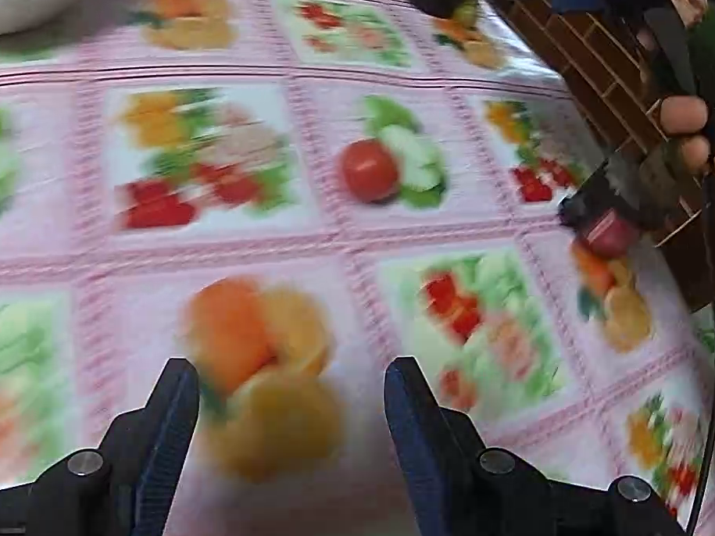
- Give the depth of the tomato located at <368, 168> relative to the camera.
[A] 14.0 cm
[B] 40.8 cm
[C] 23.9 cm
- C
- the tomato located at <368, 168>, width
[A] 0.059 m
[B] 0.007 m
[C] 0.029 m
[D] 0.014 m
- C
